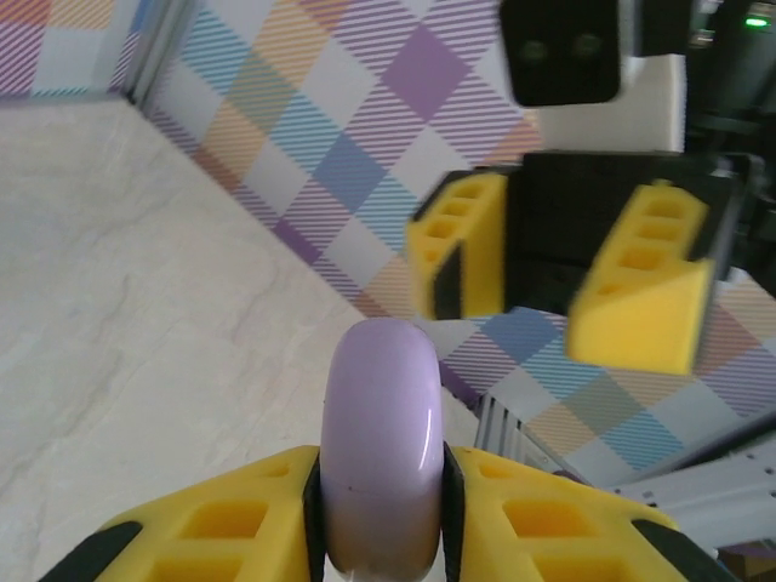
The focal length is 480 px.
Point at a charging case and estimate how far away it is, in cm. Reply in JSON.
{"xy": [382, 443], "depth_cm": 7.1}
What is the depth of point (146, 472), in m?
0.379
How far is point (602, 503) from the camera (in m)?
0.066
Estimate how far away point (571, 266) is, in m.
0.195
